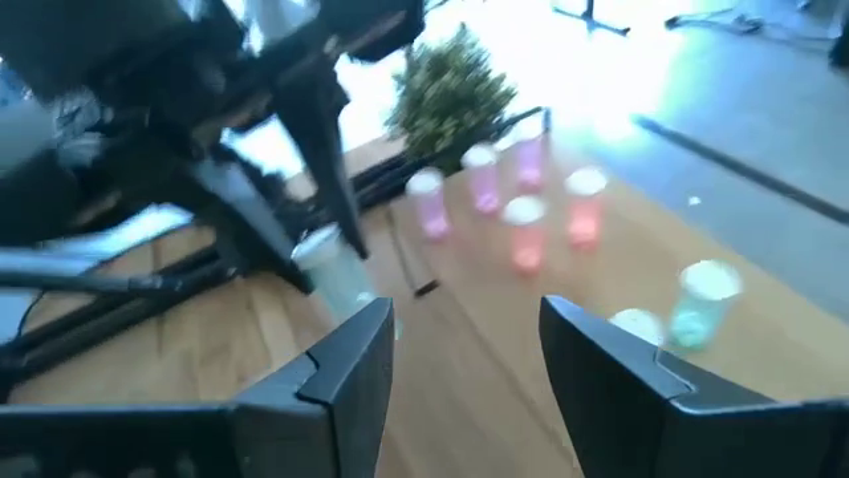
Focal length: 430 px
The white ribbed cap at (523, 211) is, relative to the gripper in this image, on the right.
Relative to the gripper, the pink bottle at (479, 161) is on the right.
